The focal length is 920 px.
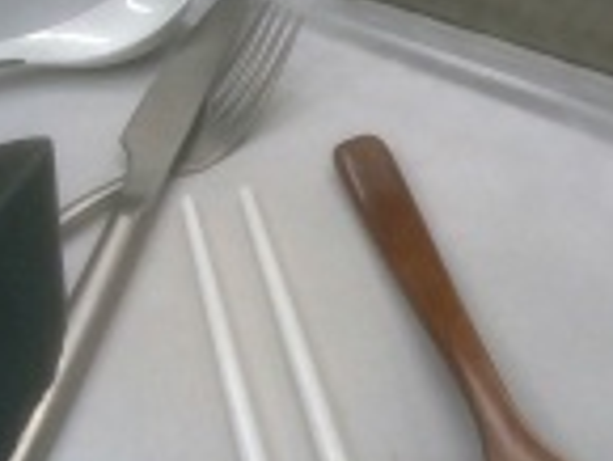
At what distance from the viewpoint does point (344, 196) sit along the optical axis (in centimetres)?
25.9

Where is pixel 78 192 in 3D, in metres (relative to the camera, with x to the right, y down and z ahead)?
(-0.070, -0.012, 0.282)

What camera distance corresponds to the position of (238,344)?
229 millimetres

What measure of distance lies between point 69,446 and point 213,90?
126mm

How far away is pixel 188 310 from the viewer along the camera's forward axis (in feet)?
0.787

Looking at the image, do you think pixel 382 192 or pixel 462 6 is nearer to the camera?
pixel 382 192

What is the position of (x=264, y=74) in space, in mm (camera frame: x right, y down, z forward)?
(-14, -53, 307)

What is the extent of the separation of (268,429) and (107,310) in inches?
2.30

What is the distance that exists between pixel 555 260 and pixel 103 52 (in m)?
0.174

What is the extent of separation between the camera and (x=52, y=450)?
218 millimetres

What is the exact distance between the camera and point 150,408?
0.221 metres

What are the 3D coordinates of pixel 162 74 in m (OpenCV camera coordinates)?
(-0.048, -0.053, 0.304)

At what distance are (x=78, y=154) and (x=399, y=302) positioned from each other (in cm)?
12.4

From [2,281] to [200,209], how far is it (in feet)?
0.620

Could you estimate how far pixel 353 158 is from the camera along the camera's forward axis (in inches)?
10.14

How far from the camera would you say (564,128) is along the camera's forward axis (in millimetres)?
261

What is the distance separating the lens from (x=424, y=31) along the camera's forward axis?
30.6cm

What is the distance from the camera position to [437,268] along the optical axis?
22.4 centimetres

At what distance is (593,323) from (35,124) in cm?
19.4
